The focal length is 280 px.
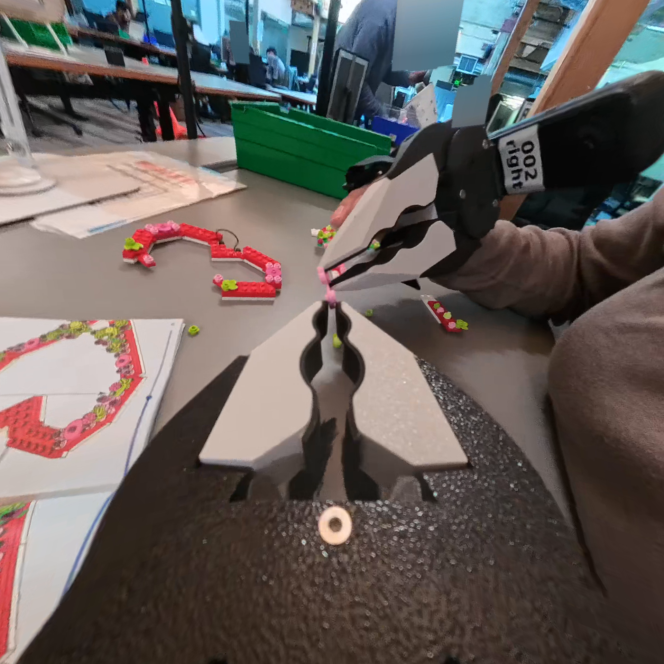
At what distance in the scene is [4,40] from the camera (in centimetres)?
119.6

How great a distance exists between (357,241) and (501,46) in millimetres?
6988

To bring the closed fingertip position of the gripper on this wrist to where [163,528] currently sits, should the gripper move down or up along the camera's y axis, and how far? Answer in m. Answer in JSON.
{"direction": "down", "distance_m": 0.052}

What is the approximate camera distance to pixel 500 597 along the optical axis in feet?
0.137

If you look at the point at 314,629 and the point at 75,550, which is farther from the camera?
the point at 75,550

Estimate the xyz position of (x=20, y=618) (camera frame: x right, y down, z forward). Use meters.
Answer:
(-0.100, 0.092, 0.090)

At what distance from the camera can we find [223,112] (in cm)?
427.4

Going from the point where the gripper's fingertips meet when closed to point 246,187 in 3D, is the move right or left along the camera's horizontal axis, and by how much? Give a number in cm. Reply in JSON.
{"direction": "left", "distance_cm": 14.9}

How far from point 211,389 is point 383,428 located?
5.1 centimetres

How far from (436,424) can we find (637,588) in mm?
152

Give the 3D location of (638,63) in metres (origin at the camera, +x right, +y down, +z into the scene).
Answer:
(3.717, -3.252, 3.373)

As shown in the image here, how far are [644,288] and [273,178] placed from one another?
0.572 metres

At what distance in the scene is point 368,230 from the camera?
6.01 inches

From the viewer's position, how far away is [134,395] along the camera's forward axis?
0.167 metres

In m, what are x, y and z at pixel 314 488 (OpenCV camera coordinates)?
(-0.010, 0.087, 0.155)

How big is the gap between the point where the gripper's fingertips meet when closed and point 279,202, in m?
0.386

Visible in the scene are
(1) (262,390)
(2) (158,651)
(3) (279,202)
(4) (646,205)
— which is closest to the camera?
(2) (158,651)

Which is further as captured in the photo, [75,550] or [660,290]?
[660,290]

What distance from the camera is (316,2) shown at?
4.915 meters

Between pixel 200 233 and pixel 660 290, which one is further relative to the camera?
pixel 200 233

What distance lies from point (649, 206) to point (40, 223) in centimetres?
58.7

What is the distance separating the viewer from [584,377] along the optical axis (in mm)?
193

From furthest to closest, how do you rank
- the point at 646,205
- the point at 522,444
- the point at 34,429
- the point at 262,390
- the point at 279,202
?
1. the point at 279,202
2. the point at 646,205
3. the point at 522,444
4. the point at 34,429
5. the point at 262,390

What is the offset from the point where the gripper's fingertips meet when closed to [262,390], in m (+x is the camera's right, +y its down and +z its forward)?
(-0.021, 0.033, -0.070)

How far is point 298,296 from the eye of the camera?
28.7cm

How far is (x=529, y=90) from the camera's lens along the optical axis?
4.731 metres
